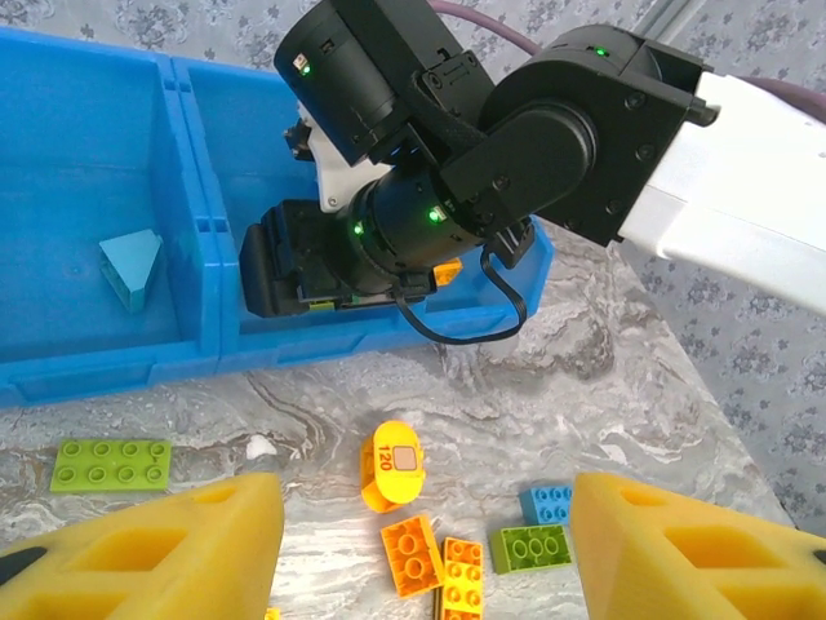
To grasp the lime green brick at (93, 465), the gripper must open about 3.1 centimeters.
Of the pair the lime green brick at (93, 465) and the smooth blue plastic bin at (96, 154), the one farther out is the smooth blue plastic bin.
